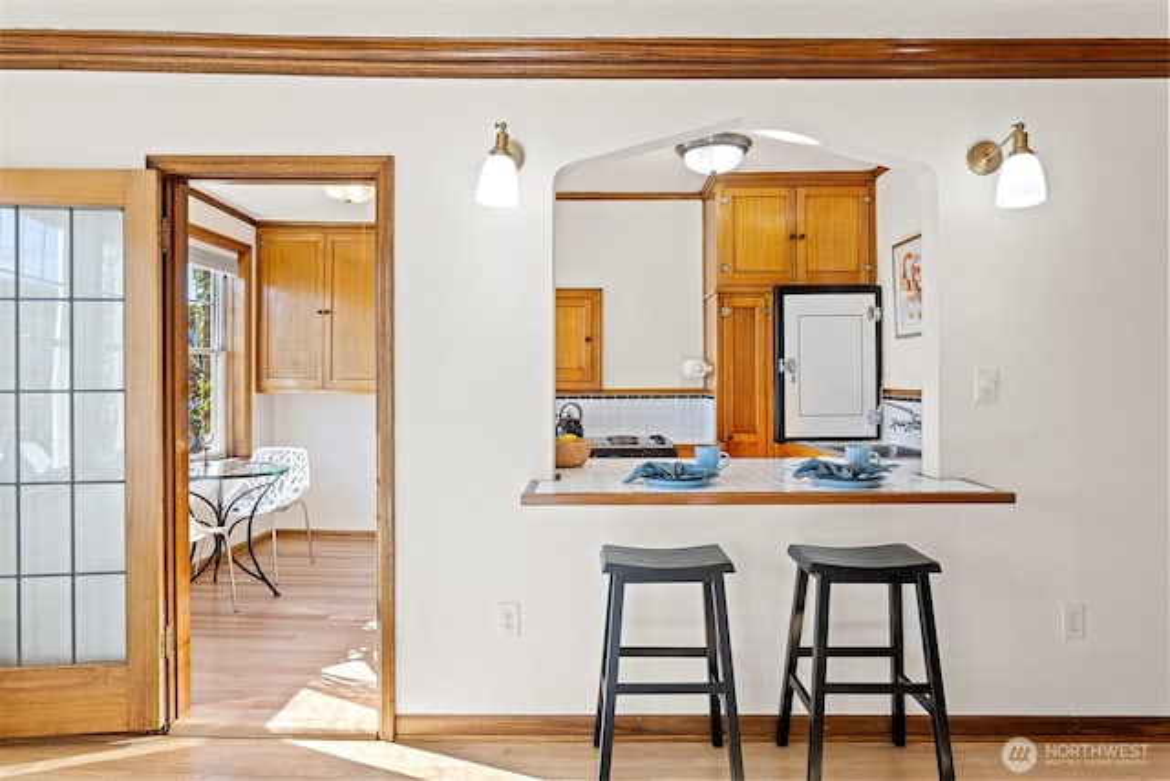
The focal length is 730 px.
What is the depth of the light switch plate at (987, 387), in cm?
259.0
